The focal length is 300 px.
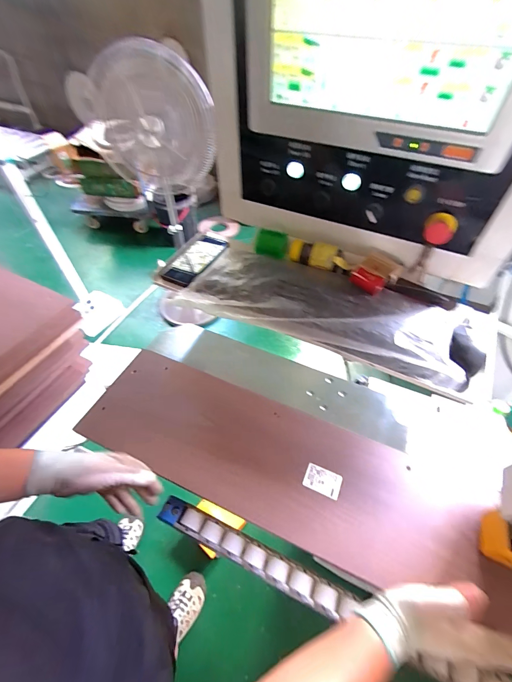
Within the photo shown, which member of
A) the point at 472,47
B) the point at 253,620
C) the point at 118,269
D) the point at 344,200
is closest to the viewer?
the point at 472,47

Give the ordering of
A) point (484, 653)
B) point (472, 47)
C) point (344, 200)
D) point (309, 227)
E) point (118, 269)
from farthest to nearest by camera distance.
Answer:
1. point (118, 269)
2. point (309, 227)
3. point (344, 200)
4. point (472, 47)
5. point (484, 653)

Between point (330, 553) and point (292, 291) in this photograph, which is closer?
point (330, 553)

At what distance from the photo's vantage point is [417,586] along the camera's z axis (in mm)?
377

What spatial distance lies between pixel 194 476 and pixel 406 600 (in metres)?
0.344

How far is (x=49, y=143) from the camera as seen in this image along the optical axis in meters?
2.193

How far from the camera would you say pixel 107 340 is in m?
1.790

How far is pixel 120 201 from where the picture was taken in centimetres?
235.7

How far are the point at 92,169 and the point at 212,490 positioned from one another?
2.375 m

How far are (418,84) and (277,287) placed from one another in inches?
14.00

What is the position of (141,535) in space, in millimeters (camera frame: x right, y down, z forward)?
(-472, 809, 1243)

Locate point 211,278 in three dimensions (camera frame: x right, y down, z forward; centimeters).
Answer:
(-8.6, -12.0, 59.6)

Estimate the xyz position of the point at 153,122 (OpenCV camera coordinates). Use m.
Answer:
(-0.375, -0.807, 1.160)

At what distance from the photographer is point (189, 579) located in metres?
1.160

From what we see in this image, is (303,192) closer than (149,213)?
Yes

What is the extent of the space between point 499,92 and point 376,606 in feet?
2.295

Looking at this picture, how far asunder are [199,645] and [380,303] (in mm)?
1337

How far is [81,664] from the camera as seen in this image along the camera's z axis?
263mm

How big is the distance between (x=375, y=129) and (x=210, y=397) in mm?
545

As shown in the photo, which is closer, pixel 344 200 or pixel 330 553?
pixel 330 553

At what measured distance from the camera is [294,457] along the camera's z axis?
53.4 centimetres

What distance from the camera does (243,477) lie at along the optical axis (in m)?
0.511

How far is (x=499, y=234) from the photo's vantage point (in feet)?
1.650
